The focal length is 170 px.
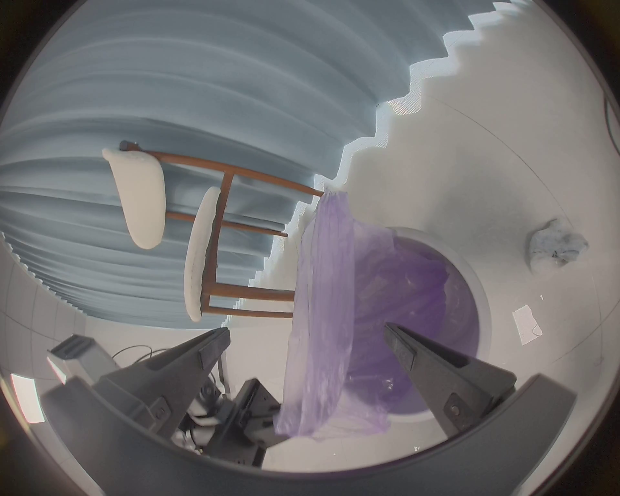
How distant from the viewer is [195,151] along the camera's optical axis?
1.327 ft

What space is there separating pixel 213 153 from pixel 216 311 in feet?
1.780

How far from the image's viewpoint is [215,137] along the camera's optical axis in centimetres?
39.5

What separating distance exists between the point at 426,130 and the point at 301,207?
0.595m

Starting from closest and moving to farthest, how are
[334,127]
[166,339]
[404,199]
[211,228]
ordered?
[211,228], [404,199], [334,127], [166,339]

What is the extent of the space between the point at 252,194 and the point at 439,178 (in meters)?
0.652

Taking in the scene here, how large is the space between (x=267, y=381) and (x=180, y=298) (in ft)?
3.685

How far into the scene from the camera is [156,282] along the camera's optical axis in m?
0.987

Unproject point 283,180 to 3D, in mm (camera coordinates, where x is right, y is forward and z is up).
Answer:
(-92, 565, 243)

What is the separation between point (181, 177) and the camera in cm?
50.3

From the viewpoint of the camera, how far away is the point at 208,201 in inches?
14.32

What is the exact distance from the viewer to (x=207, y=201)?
0.366 m

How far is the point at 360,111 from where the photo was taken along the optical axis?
41.0cm

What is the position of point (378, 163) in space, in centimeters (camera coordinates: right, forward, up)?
(21.7, 46.3, 26.2)

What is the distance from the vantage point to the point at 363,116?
16.57 inches

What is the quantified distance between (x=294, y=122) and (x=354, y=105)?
187 millimetres

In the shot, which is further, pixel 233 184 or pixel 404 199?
pixel 233 184

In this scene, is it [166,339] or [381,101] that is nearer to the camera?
[381,101]

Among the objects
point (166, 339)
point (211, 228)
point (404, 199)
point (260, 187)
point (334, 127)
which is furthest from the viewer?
point (166, 339)

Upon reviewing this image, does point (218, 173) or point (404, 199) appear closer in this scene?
point (404, 199)

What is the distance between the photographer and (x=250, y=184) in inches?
21.59

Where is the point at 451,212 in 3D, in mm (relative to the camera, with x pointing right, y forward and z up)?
(314, 293, 78)

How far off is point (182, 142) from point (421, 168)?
673 mm
